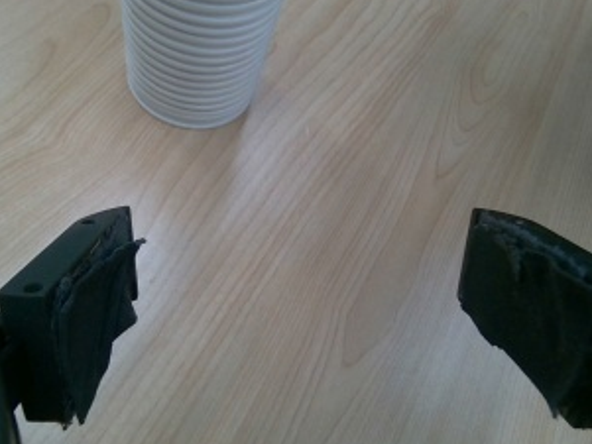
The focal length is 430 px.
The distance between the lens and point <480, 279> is 0.084 meters.
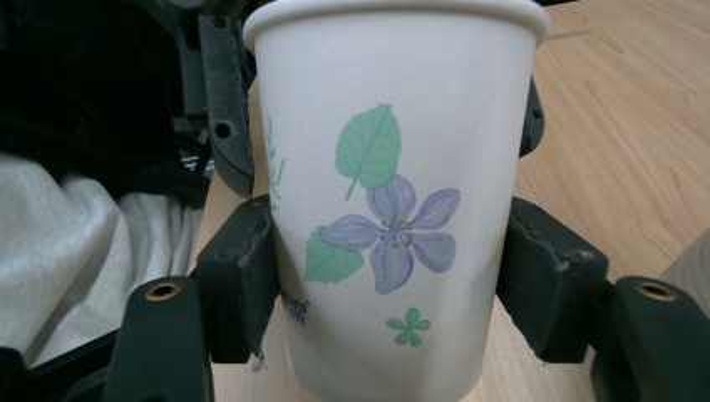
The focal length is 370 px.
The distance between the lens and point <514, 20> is 0.062 meters.
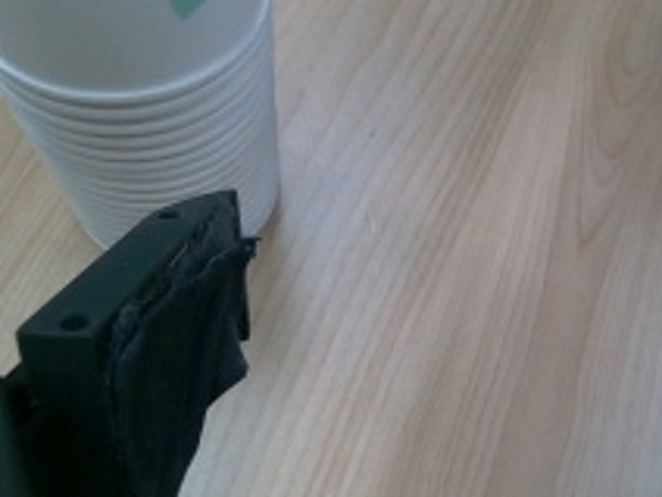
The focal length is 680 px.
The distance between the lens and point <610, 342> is 0.239 meters.
